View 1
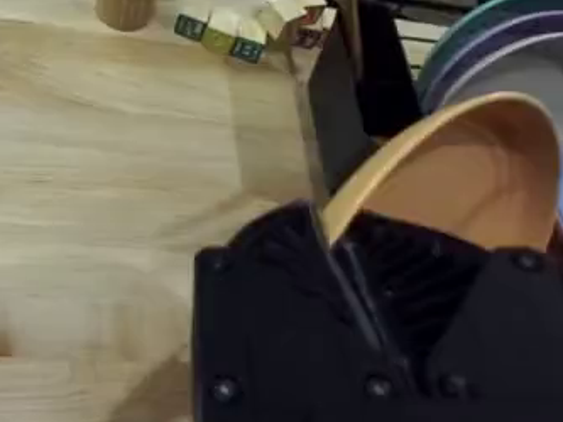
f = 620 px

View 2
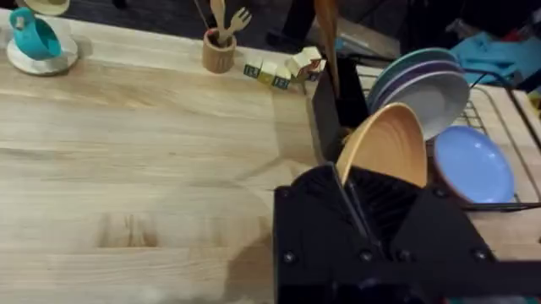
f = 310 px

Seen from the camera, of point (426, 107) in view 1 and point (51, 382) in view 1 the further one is point (426, 107) in view 1.
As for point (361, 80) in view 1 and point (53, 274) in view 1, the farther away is point (361, 80) in view 1.
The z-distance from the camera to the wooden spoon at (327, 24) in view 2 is 18.2 inches.
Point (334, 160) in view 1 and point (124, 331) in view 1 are 8.8 inches apart.
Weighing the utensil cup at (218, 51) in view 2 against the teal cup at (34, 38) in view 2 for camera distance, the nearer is the teal cup.
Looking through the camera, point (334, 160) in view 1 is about 21.1 inches away.
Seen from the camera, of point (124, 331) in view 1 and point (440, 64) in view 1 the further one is point (440, 64) in view 1.
